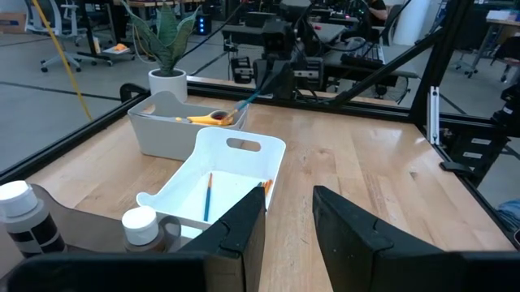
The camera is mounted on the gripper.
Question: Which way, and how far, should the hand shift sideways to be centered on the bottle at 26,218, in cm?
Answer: 23.4 left

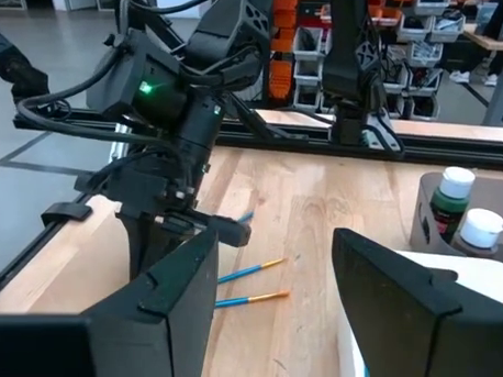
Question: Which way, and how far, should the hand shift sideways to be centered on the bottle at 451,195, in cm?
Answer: 20.2 right

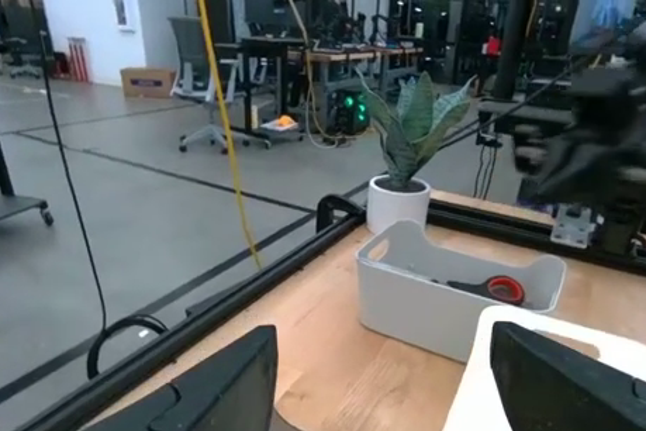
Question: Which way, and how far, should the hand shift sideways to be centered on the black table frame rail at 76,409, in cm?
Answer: 22.0 left

